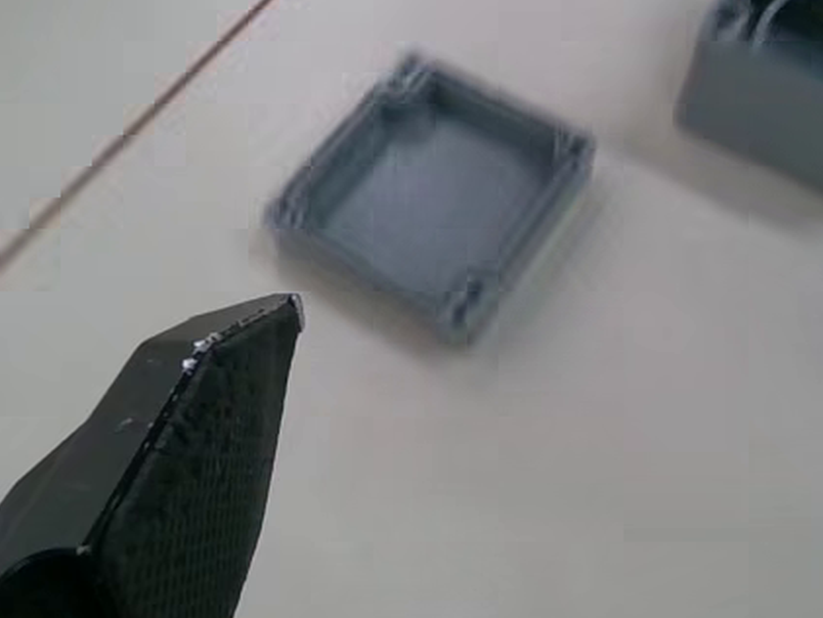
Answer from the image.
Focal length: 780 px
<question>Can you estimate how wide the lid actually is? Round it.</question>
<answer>7 centimeters.</answer>
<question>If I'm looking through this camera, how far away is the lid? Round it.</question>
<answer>23 centimeters.</answer>
